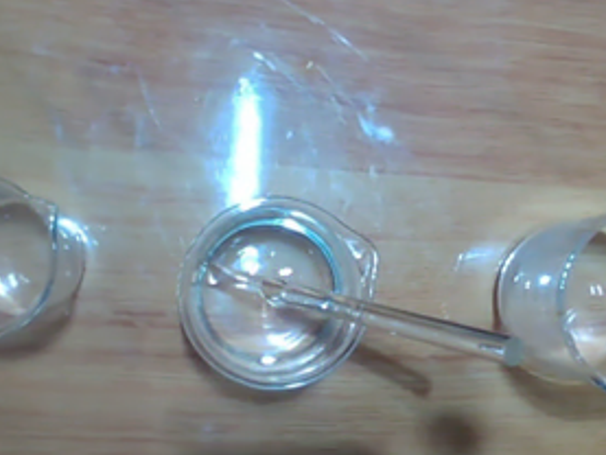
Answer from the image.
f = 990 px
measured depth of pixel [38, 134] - 19.8 inches
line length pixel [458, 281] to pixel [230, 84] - 6.1 inches
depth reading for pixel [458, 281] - 20.2 inches
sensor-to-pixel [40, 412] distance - 19.5 inches
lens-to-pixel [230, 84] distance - 20.1 inches
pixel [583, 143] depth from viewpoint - 20.5 inches
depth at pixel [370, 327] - 20.1 inches
